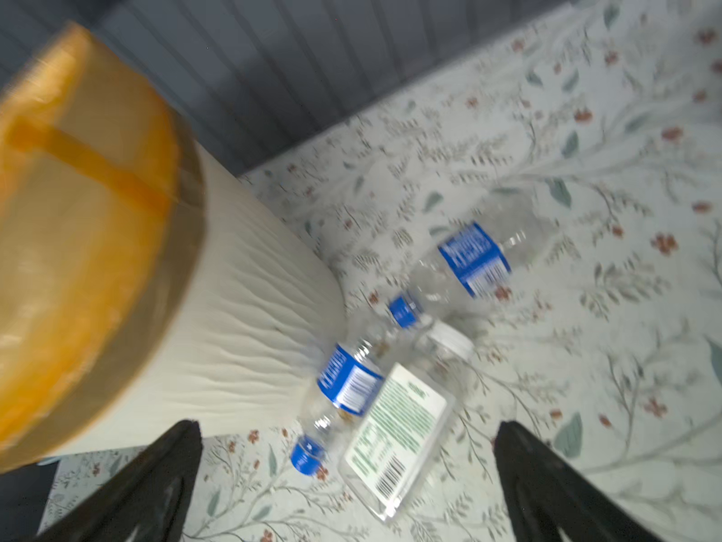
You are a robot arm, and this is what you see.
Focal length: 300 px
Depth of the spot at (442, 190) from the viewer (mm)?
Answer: Approx. 376mm.
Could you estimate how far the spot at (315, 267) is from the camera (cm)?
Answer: Approx. 32.9cm.
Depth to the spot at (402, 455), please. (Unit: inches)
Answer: Approx. 10.0in.
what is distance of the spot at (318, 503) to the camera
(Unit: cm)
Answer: Approx. 31.0cm.
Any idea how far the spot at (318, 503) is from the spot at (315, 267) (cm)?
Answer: Approx. 22.5cm.
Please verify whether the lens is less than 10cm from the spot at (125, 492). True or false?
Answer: True.
